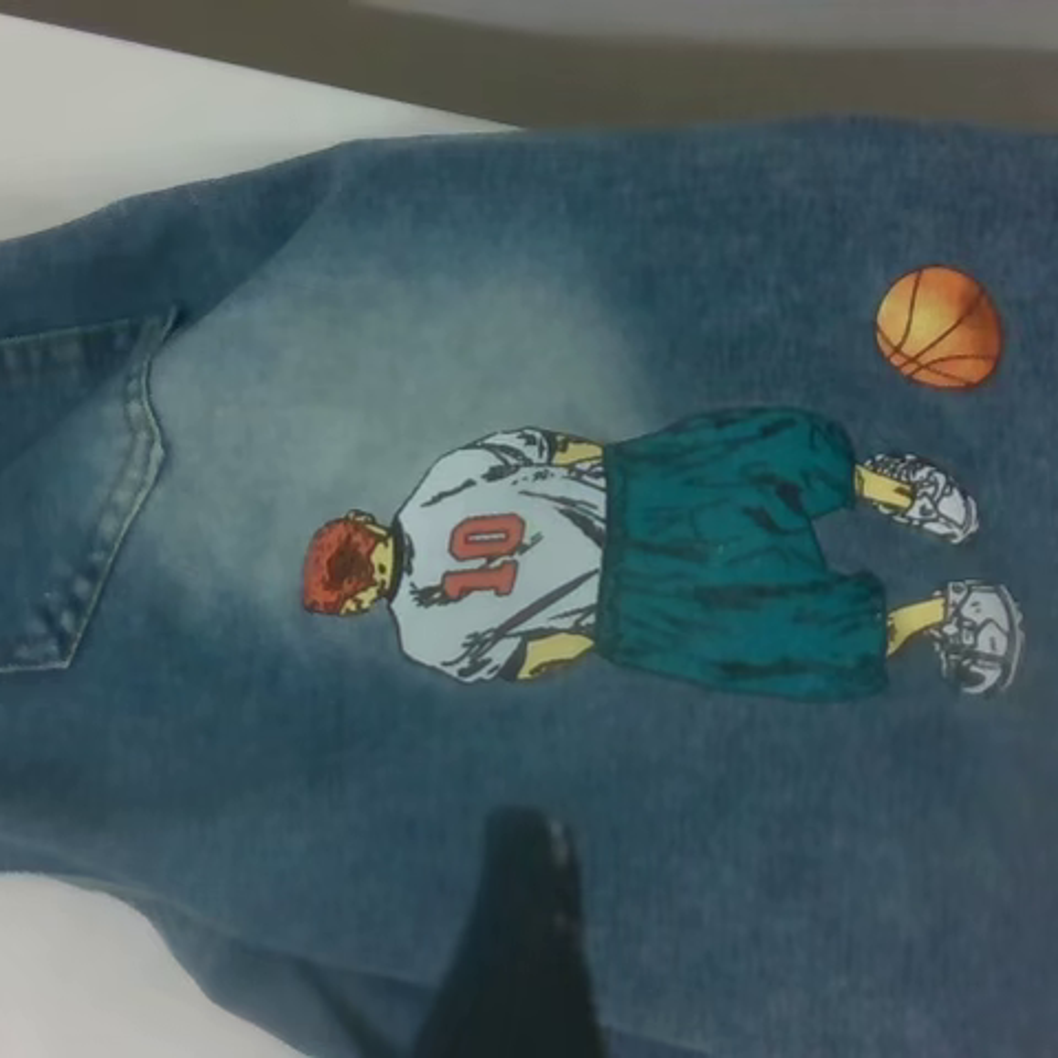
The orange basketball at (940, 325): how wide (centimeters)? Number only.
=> 2.5
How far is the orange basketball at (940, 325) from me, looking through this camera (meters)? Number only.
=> 0.284
